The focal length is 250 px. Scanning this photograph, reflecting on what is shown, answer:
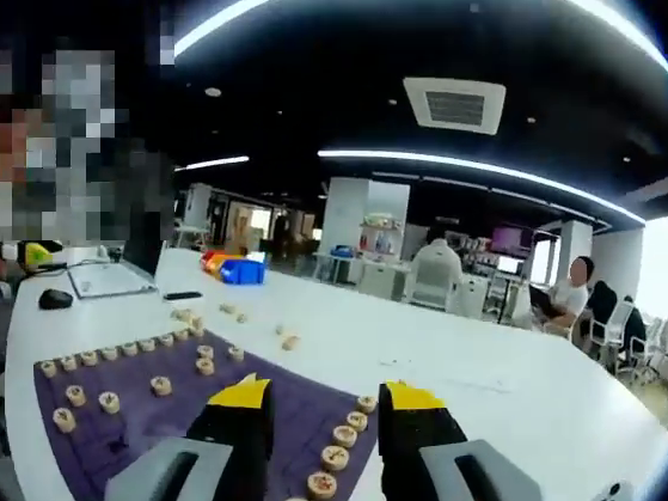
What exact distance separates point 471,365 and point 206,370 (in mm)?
529

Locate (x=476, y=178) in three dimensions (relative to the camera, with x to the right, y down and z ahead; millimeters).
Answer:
(2804, -1450, 4268)

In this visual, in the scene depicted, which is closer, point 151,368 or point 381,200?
point 151,368

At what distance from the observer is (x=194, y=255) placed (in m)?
1.408

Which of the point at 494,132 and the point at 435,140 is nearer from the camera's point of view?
the point at 494,132

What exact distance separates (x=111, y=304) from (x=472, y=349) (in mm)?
917

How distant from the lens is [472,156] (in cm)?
322.5

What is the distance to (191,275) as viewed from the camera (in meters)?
0.865

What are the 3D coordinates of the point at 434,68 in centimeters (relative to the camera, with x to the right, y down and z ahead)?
(90.9, -165.0, 169.7)

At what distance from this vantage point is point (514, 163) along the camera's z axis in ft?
9.636

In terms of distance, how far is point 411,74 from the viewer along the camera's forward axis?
6.115 feet

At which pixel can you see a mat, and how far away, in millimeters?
(153, 422), 169 millimeters

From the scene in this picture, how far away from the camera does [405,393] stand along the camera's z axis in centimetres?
9.2

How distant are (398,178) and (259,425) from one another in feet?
18.868

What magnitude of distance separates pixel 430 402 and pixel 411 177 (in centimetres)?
558.7

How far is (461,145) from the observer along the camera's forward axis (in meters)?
3.040

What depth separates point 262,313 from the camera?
0.618 m

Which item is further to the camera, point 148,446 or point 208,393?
point 208,393
